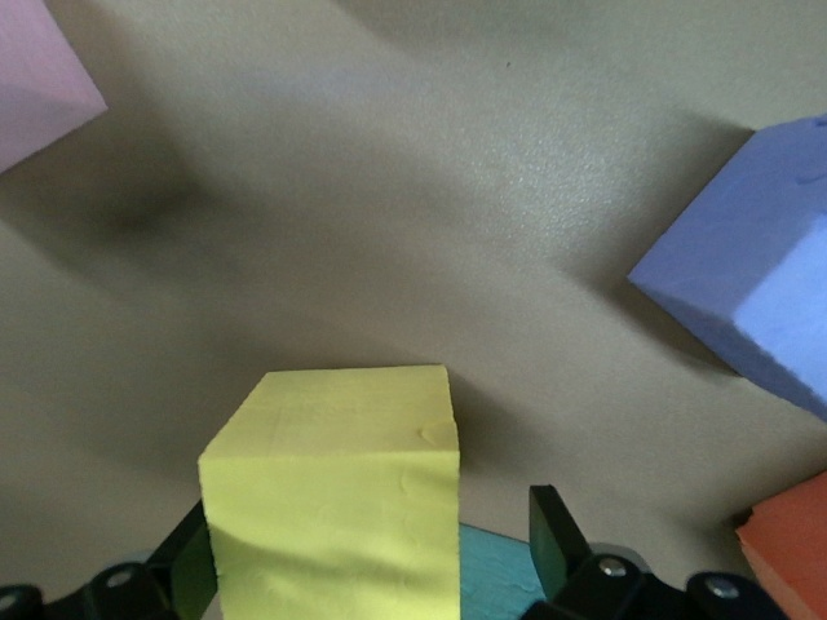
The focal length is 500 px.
1. gripper has to go left to reach the orange block seen at x=782, y=536?
no
2. Alignment to the pink block seen at x=49, y=96, two components please: lateral and vertical. (in millimetres) Use signs: + is right and up.
-103, +127
3. on the wrist cam picture how far up or down is the orange block seen at x=782, y=536 from where the fingers aim
(in millimetres) Use signs: + is up.
-17
4. Measured only along the gripper's pointing direction, how far away from the fingertips is the pink block seen at x=49, y=96, in millimetres?
6
